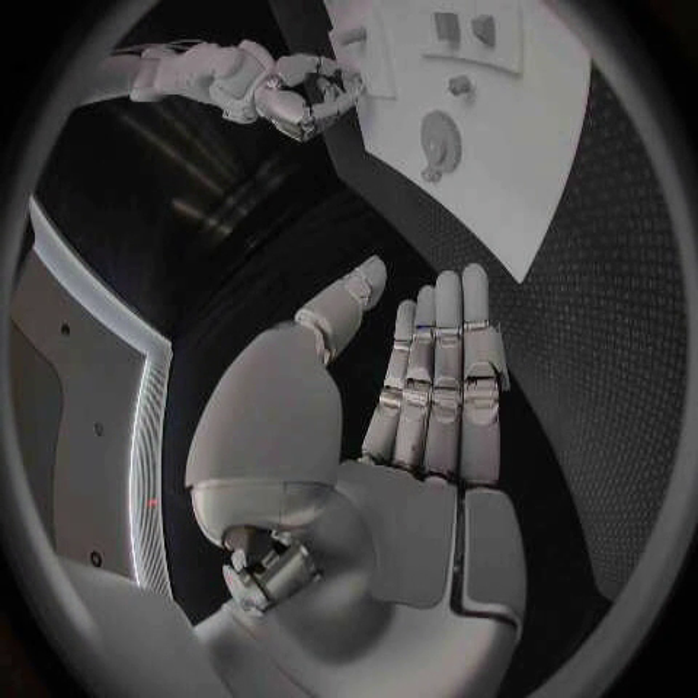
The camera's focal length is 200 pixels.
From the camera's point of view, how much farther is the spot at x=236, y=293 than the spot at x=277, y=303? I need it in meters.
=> 0.193
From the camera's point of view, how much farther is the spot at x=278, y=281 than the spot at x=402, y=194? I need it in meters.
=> 0.866
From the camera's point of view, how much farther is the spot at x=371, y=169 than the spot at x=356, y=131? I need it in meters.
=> 0.057
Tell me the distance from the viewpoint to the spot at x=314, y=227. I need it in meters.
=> 1.387
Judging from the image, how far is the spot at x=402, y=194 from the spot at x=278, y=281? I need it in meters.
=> 1.047
